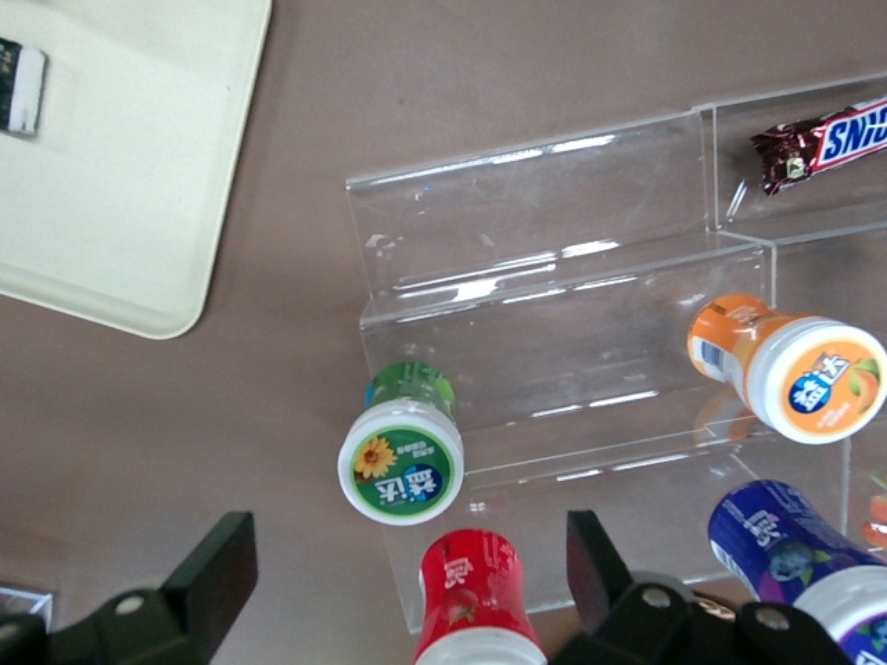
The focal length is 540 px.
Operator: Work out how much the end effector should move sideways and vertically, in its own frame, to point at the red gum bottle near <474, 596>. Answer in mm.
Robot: 20 millimeters right, then 63 millimeters down
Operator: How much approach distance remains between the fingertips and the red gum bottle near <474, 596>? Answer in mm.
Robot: 57 millimeters
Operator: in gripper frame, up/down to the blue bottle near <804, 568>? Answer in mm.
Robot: 44 millimeters down
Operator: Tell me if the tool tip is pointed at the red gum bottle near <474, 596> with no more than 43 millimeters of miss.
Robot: no
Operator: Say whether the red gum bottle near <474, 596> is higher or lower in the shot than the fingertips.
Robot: lower
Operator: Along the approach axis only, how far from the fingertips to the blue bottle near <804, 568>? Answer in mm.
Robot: 46 millimeters
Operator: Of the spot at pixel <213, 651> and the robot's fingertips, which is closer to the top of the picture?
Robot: the robot's fingertips
